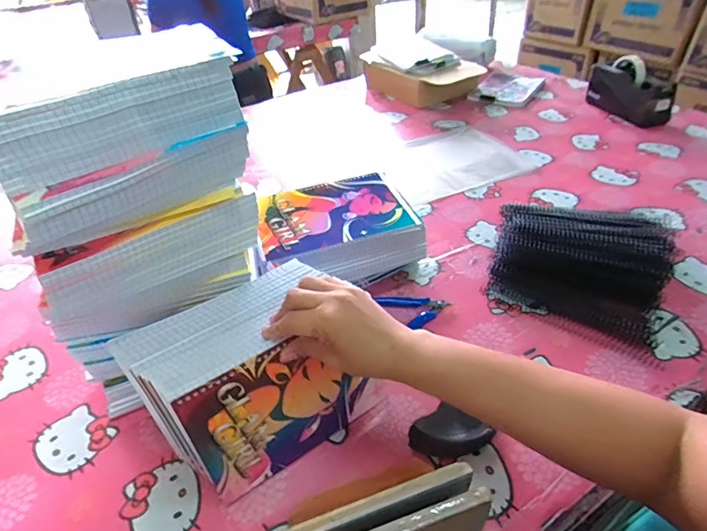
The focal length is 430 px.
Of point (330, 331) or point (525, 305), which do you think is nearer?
point (330, 331)

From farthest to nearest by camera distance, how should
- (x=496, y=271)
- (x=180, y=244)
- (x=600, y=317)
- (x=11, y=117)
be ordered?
(x=496, y=271) > (x=600, y=317) > (x=180, y=244) > (x=11, y=117)

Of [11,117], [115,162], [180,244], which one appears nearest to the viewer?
[11,117]

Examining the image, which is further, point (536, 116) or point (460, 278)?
point (536, 116)

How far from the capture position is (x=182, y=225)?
1.357ft

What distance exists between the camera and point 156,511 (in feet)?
1.391

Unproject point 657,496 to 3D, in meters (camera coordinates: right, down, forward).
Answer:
(0.213, 0.161, 0.304)

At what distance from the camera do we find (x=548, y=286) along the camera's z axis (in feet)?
1.953

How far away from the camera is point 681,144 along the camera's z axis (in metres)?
0.892

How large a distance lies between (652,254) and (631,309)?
0.086 m

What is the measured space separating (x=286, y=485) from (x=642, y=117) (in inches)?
45.39

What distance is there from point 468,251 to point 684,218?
0.363m

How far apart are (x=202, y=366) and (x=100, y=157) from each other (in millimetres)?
195

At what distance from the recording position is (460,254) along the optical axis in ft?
2.256

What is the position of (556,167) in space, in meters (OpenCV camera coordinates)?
(0.411, -0.199, 0.879)

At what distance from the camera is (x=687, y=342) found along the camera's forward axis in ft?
1.750

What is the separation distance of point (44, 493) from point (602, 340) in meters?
0.647

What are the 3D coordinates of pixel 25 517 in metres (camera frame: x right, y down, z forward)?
(-0.323, 0.248, 0.427)

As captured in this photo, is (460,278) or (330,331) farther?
(460,278)

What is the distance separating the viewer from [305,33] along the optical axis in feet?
6.866

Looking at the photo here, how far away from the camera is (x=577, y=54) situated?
224.0 centimetres

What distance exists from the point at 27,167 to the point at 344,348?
0.929ft

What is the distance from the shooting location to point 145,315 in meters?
0.440
